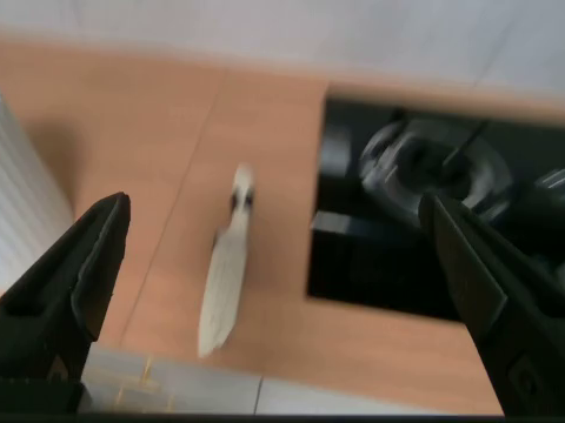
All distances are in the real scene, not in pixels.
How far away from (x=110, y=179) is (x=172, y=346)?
10.42 inches

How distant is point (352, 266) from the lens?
49.1 centimetres

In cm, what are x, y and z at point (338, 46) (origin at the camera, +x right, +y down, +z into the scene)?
(10.5, -31.4, 74.0)

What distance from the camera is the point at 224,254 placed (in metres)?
0.47

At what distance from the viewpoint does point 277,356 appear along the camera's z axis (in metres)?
0.42

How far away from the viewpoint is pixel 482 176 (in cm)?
59.5

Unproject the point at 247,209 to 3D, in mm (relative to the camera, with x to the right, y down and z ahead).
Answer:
(-46, -2, 507)

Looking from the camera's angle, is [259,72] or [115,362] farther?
[259,72]

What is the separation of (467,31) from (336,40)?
0.23 meters

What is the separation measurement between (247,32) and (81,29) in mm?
343

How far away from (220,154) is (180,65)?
24.9cm

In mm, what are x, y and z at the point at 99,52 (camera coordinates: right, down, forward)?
(-356, -311, 720)

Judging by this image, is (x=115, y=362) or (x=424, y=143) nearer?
(x=115, y=362)

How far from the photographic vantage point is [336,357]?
0.42 metres

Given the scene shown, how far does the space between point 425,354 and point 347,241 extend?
15.8cm

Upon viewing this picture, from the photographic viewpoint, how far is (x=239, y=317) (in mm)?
436

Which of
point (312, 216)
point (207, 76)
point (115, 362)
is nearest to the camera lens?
point (115, 362)

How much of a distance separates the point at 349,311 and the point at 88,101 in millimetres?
537

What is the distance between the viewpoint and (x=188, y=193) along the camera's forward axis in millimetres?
535

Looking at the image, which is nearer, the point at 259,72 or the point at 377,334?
the point at 377,334

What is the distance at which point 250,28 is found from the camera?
0.72 metres

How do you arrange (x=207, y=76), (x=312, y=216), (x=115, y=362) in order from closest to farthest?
(x=115, y=362), (x=312, y=216), (x=207, y=76)

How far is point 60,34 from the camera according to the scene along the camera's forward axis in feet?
2.45
